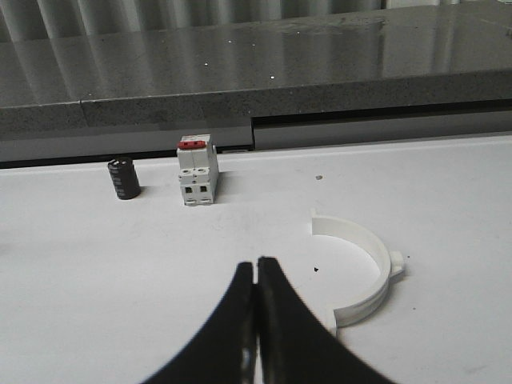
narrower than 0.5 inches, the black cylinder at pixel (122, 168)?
No.
